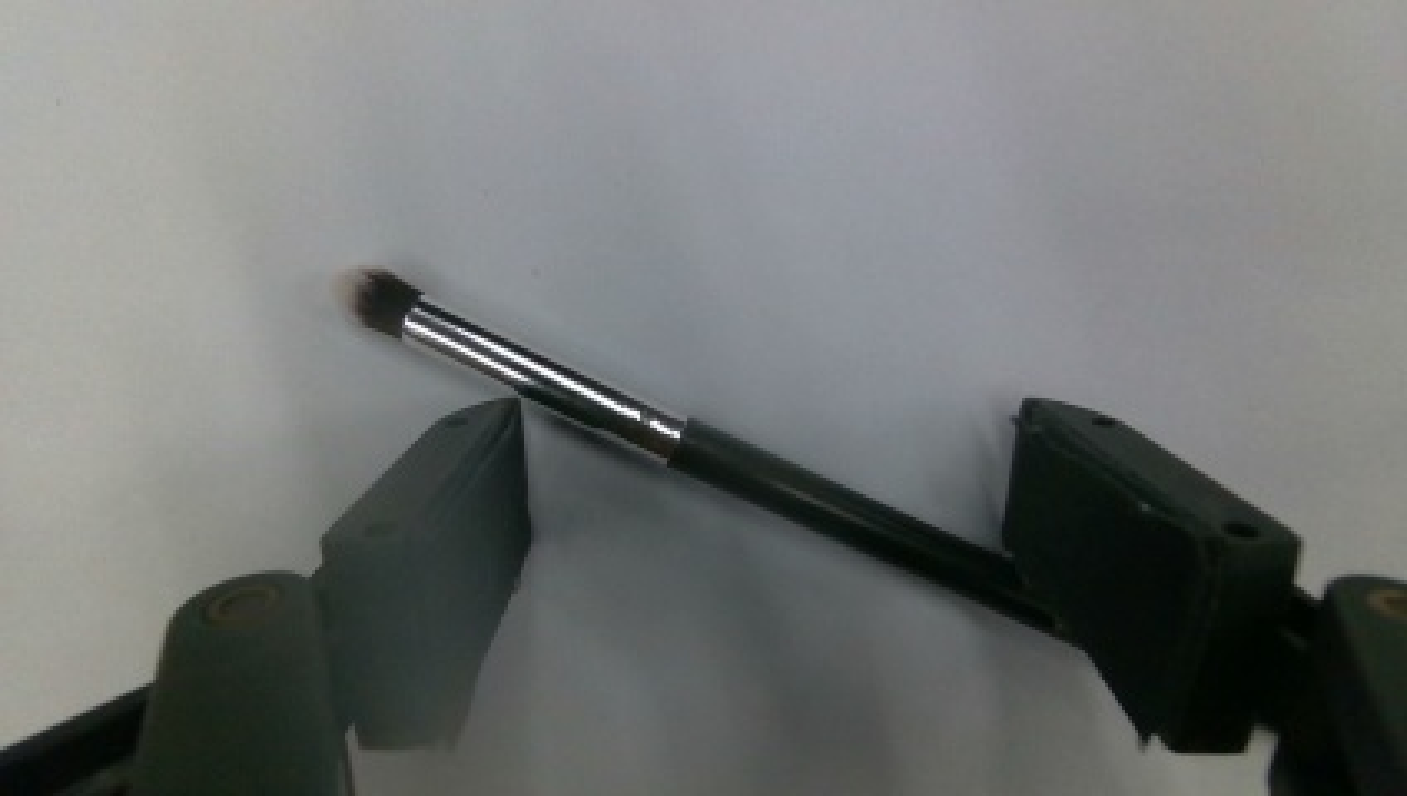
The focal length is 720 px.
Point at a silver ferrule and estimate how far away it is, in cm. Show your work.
Position in the image: (592, 406)
Edge pixels: (406, 315), (676, 444)
Apparent size = sqrt((676 - 406)^2 + (444 - 315)^2) = 299 px
True size ≈ 4.1 cm
Depth = focal length * true size / apparent size = 720 * 4.1 / 299 = 9.9 cm
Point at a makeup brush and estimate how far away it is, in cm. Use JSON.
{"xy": [393, 306], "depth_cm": 9.9}
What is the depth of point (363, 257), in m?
0.105
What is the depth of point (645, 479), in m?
0.104
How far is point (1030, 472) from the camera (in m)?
0.084
